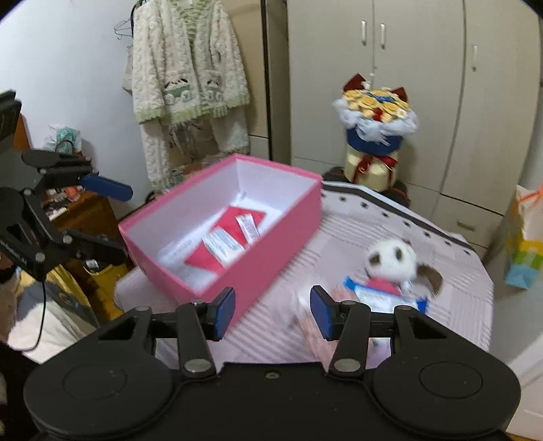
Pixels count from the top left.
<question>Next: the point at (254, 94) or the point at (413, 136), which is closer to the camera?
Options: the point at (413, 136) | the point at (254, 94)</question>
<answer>the point at (413, 136)</answer>
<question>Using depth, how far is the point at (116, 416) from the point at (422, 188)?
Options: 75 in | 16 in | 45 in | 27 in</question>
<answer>45 in</answer>
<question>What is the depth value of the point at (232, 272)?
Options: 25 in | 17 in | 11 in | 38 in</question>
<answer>11 in</answer>
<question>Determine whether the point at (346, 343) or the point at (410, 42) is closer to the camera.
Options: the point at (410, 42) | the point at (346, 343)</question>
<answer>the point at (346, 343)</answer>
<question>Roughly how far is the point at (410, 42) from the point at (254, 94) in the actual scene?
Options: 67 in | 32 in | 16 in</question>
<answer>32 in</answer>
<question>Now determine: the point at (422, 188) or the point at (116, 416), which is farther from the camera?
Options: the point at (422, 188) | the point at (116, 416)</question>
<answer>the point at (422, 188)</answer>
